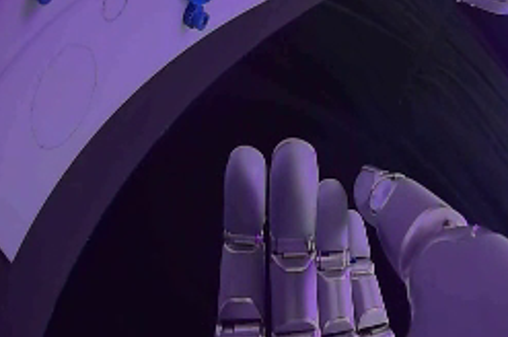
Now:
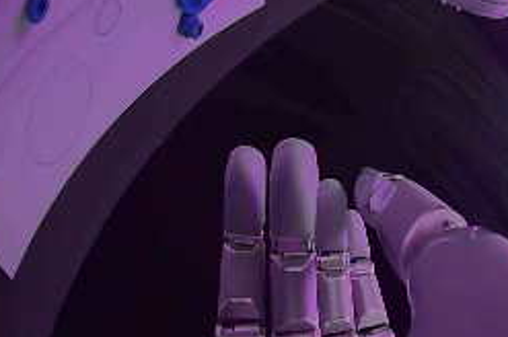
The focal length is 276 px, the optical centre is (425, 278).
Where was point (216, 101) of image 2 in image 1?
[219, 94]
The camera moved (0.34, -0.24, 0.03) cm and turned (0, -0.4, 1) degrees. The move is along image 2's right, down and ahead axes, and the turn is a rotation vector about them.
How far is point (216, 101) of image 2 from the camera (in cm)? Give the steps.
Same point in image 1: (219, 94)
Lens distortion: too large to triangulate
Depth ~ 28.9 cm
